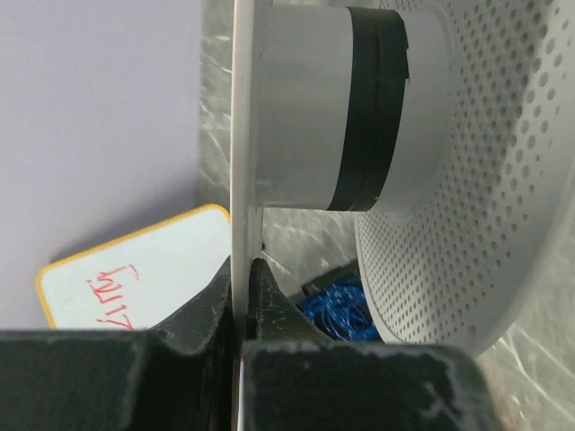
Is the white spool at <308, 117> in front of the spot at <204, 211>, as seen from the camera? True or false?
True.

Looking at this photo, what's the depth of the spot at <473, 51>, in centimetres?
Approximately 11.3 cm.

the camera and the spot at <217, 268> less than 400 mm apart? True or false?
False.

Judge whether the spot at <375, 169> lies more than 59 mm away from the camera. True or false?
True.

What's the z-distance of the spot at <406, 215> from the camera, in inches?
Roughly 5.8 in from the viewpoint.

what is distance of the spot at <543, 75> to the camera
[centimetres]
Estimated at 8.8 cm.

